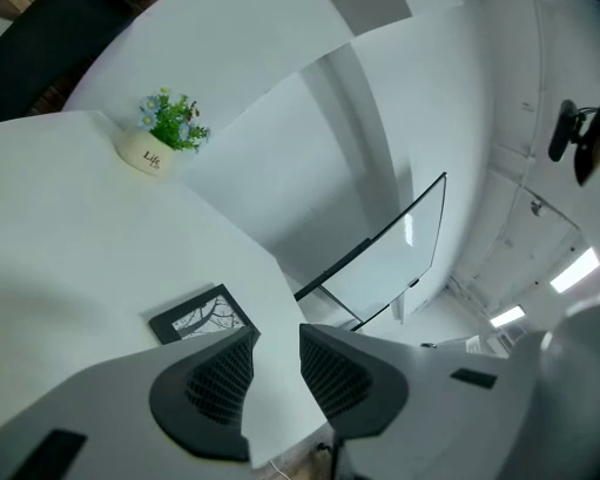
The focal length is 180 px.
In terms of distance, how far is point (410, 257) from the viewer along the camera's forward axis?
3.830 ft

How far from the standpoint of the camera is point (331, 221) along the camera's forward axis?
3.410 ft

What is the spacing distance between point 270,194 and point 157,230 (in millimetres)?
592

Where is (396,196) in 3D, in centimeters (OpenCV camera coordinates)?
(55.6, -24.6, 96.3)

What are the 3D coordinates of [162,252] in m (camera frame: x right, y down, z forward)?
(-0.195, 0.019, 0.208)

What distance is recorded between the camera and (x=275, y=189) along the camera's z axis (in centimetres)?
77.5

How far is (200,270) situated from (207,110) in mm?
403

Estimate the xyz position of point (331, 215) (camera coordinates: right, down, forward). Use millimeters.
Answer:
(182, -141, 1013)

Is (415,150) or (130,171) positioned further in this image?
(415,150)

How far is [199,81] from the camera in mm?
303

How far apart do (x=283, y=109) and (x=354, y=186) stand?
1.803ft

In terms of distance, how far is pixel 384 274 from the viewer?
43.63 inches

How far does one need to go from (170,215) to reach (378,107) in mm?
800

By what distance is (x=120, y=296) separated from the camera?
0.12 meters

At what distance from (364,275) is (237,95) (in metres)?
0.99

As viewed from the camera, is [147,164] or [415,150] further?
[415,150]

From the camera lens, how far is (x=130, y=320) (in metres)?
0.11

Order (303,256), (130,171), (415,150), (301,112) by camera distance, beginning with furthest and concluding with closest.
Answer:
(303,256) → (415,150) → (301,112) → (130,171)

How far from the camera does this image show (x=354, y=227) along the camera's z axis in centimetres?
115.4

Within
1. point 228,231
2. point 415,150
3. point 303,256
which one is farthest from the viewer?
point 303,256

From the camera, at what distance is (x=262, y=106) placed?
552 mm

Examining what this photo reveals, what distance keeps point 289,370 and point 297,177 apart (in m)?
0.73
